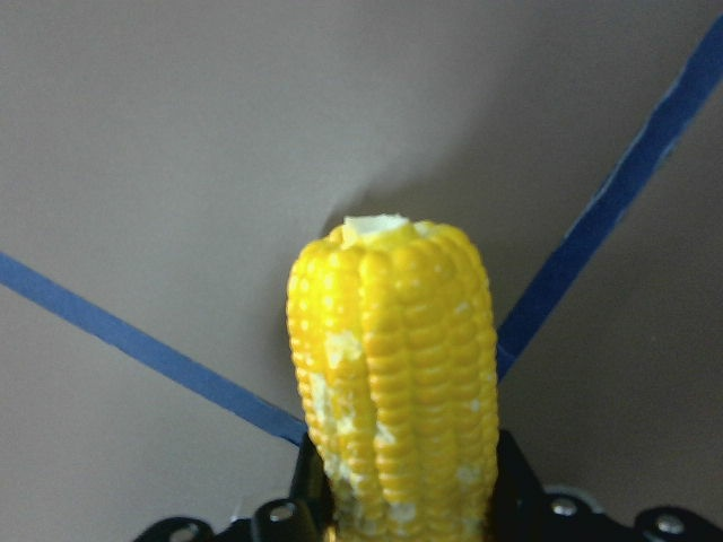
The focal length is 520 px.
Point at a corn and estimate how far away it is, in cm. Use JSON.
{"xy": [392, 335], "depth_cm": 11.1}
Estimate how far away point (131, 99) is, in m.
0.15
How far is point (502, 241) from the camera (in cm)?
15.0
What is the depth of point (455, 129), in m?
0.14
